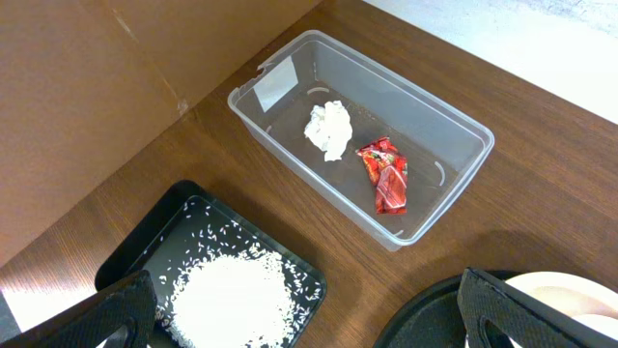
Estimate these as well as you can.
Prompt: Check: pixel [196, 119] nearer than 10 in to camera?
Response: nope

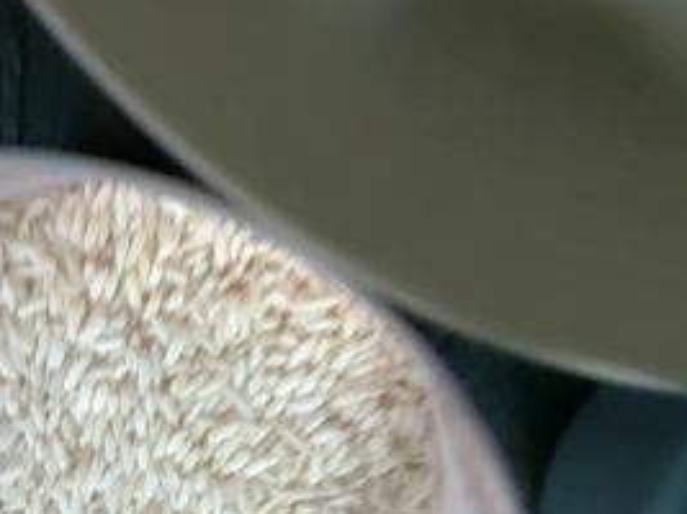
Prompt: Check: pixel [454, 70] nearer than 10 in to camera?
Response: yep

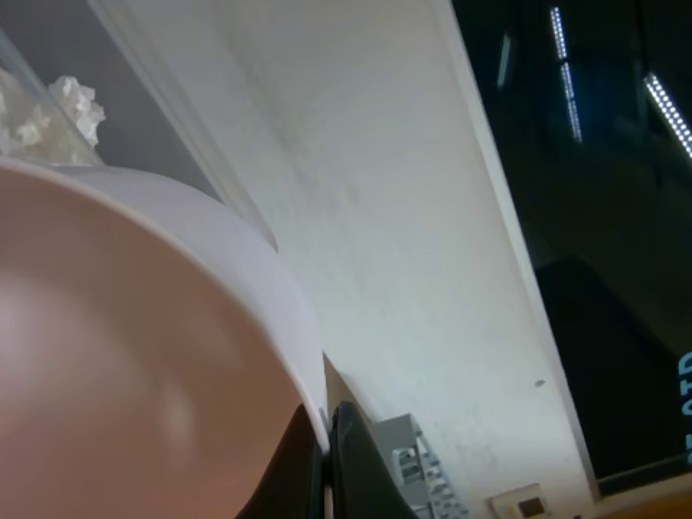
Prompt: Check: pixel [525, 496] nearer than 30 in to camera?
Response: nope

